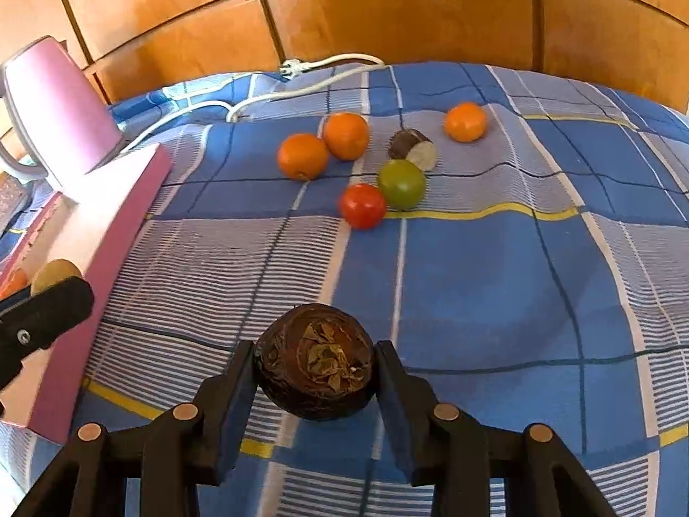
If the photo is trimmed a little at a time from the bottom, which of the dark brown wrinkled round fruit at pixel column 314, row 361 or the red tomato at pixel column 361, row 203 gets cut off first? the dark brown wrinkled round fruit
If the camera fired its flash, would the dark brown wrinkled round fruit at pixel column 314, row 361 catch more of that light than the red tomato at pixel column 361, row 203? yes
When handing tools across in bottom-to-top image order, which of the red tomato at pixel column 361, row 203 or the dark brown wrinkled round fruit at pixel column 314, row 361 passes over last? the red tomato
For a time-of-flight sensor at the lens, would the dark brown wrinkled round fruit at pixel column 314, row 361 or the green fruit at pixel column 400, row 177 return its echo later? Answer the green fruit at pixel column 400, row 177 or the dark brown wrinkled round fruit at pixel column 314, row 361. the green fruit
